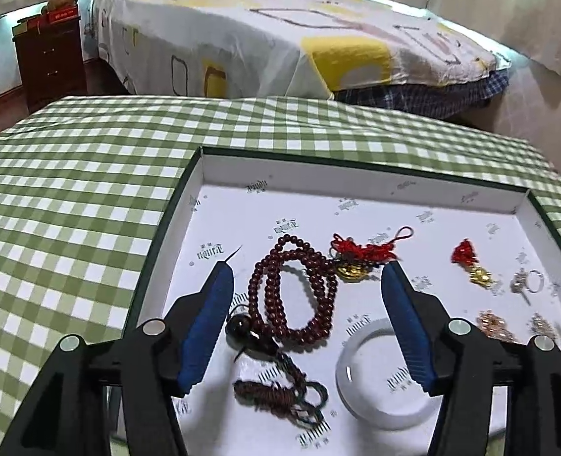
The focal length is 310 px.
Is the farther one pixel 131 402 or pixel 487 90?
pixel 487 90

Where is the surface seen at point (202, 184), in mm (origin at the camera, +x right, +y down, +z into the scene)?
(-66, -35, 248)

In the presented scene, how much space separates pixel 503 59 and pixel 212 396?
1754 mm

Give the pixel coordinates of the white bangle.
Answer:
(382, 373)

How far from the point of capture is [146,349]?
7.0 cm

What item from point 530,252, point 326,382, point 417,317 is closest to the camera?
point 417,317

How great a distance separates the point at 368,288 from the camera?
0.645 feet

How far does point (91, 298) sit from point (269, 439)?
13.7 centimetres

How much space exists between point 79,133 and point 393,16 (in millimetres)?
1241

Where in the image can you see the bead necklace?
(290, 298)

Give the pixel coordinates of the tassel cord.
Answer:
(280, 392)

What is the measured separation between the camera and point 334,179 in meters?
0.246

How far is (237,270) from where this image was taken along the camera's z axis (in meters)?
0.199

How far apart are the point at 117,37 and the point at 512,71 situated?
1944 millimetres

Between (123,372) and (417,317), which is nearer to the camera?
(123,372)

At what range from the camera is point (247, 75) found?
1.556 feet

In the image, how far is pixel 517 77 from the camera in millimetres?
1082

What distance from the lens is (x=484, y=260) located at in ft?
0.714

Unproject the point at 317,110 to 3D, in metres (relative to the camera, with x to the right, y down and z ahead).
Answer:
(0.048, -0.159, 0.389)

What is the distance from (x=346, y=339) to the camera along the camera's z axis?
17.0 centimetres
